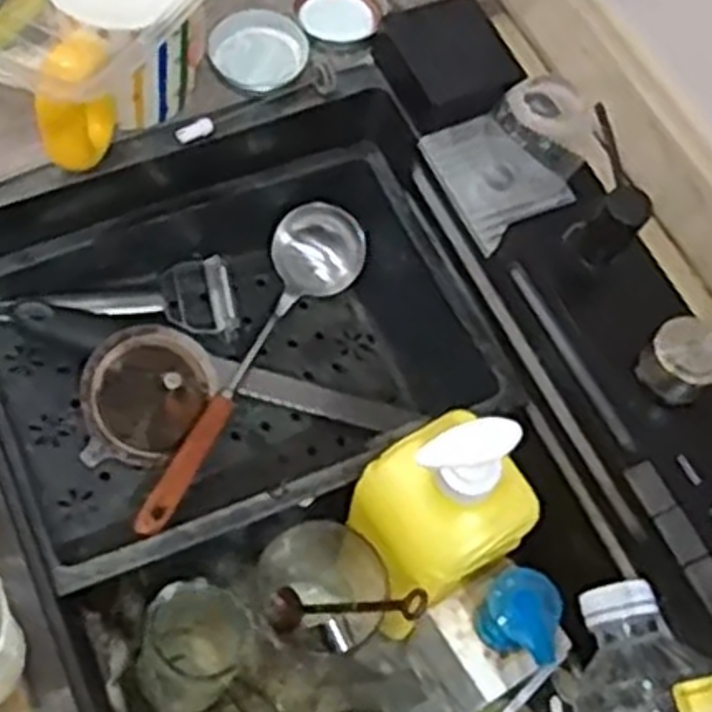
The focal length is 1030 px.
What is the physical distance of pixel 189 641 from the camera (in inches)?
28.44

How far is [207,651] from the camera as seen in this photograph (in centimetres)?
72.1

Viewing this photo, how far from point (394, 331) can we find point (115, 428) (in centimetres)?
23.0

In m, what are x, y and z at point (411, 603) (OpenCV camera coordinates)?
(0.031, 0.143, 0.599)

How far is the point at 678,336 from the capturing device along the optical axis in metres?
0.60

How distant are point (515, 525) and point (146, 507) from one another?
224mm

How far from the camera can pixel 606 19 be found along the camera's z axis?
2.284 feet

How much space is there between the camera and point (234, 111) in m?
0.69

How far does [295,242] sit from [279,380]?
11.5cm

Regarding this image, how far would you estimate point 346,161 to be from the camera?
762 mm

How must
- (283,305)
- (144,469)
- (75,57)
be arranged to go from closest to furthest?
1. (75,57)
2. (144,469)
3. (283,305)

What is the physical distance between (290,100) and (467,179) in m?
0.13

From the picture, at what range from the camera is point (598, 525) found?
66.8 cm

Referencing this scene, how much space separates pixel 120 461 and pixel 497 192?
1.008 feet

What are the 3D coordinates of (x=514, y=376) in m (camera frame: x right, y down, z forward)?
(0.103, 0.014, 0.691)

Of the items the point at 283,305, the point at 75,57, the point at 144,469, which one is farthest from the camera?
the point at 283,305

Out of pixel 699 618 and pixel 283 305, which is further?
pixel 283 305

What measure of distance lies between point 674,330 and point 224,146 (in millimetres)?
342

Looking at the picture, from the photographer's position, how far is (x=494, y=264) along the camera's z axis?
2.211 ft

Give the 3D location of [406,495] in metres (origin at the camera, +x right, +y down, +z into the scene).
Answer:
(0.028, 0.080, 0.593)

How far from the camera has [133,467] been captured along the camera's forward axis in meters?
0.68

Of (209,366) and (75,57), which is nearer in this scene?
(75,57)

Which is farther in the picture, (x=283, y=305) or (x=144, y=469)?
(x=283, y=305)
